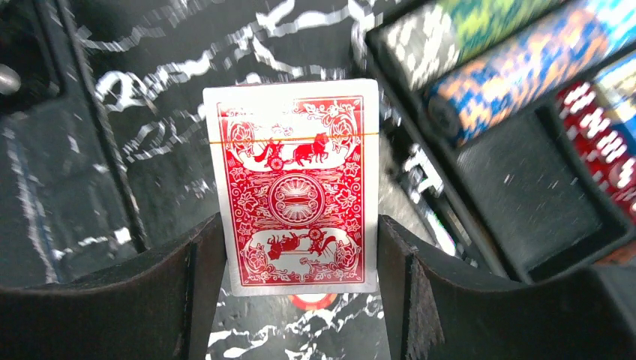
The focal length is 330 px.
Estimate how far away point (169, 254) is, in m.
0.093
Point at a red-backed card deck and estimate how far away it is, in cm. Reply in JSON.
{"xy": [292, 131], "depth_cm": 12.3}
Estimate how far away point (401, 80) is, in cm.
18.8
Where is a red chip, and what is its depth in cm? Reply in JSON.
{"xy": [310, 301], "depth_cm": 23.2}
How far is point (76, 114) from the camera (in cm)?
24.5
